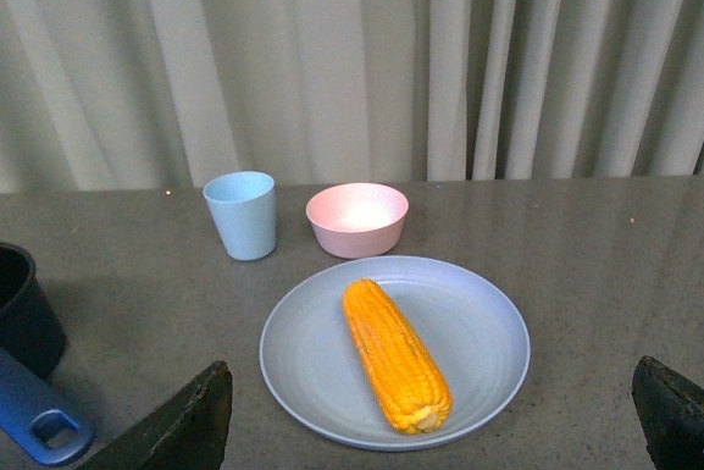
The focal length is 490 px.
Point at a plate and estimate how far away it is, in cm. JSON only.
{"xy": [472, 330], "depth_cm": 44.7}
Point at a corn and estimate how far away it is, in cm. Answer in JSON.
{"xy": [408, 382], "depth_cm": 34.6}
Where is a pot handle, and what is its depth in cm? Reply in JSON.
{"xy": [39, 419], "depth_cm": 26.6}
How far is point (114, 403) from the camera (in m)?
0.39
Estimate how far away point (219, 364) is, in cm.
9.7
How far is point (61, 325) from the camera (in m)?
0.47
